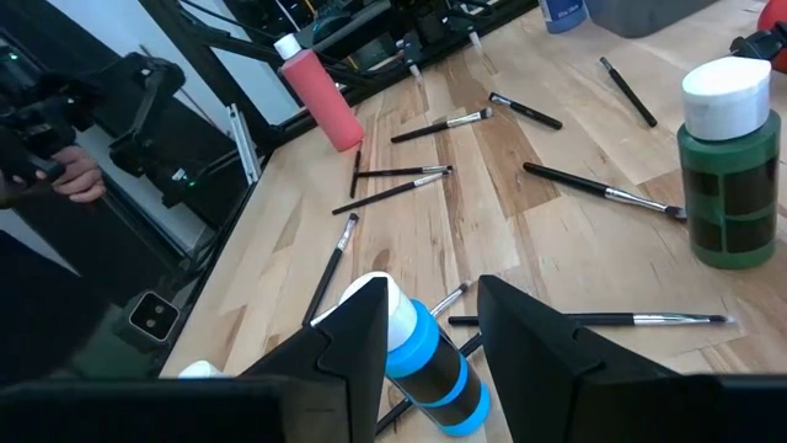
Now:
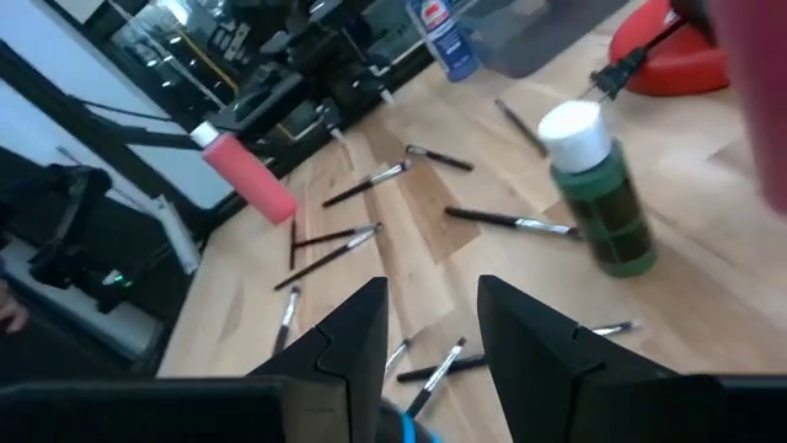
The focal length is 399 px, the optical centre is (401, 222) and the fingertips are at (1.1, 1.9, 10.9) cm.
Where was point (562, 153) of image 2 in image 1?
[705, 114]
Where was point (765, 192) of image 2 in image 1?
out of view
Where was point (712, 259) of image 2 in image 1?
out of view
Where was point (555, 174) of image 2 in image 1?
[682, 138]
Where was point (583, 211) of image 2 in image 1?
[703, 186]
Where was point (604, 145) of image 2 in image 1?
[760, 114]
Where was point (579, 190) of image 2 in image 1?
[710, 160]
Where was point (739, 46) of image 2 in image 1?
out of view
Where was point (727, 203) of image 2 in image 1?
out of view
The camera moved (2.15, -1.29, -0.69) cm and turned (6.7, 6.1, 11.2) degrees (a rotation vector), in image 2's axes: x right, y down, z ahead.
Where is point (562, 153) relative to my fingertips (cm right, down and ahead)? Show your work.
In image 1: (705, 114)
Lens distortion: small
With the camera's turn undone = (705, 114) rotated by (-6.7, -6.1, -11.2) degrees = (616, 121)
Disparity in x = 616 - 562 = 54 px
Pixels from centre = 616 - 401 = 215 px
Depth = (focal length · move right - pixels from centre · move ahead) / disparity = (399 · 2.15 - 215 · (-0.69)) / 54 = (857.85 - (-148.35)) / 54 = 1006.2 / 54 = 18.6 cm
Right of the camera = (x - centre x) · depth / focal length = (562 - 401) · 18.6 / 399 = 7.5 cm
Down from the camera = (y - centre y) · depth / focal length = (153 - 222) · 18.6 / 399 = -3.2 cm
Offset = (right, down, depth) - fingertips = (7.5, -3.2, 18.6) - (1.1, 1.9, 10.9) = (6.4, -5.1, 7.7) cm
Is that point where the fingertips would close? no
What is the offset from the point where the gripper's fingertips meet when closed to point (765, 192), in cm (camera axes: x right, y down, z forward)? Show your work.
In image 1: out of view, so can't triangulate
Depth ≈ 19.8 cm
Right of the camera ≈ 18.3 cm
Down from the camera ≈ -1.5 cm
Offset = (right, down, depth) - fingertips = (18.3, -1.5, 19.8) - (1.1, 1.9, 10.9) = (17.2, -3.4, 8.9) cm
Is that point where the fingertips would close? no
